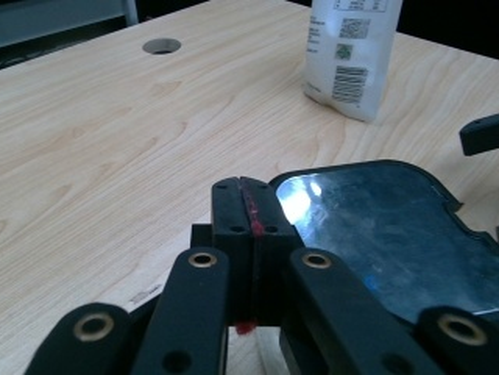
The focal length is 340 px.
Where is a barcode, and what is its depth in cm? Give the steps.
Pixel: (350, 75)
Endpoints: (345, 102), (352, 67)
Size in pixels = √((352 − 345)² + (102 − 67)²) = 36 px
True size ≈ 3.0 cm
Depth = focal length × true size / size in pixels = 340 × 3.0 / 36 = 28.3 cm
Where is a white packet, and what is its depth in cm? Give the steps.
Pixel: (353, 24)
Endpoints: (308, 51), (387, 61)
Size in pixels = √((387 − 308)² + (61 − 51)²) = 80 px
True size ≈ 6.5 cm
Depth = focal length × true size / size in pixels = 340 × 6.5 / 80 = 27.6 cm
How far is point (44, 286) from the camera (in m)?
0.202
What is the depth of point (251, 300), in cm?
8.4
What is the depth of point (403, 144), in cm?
28.7
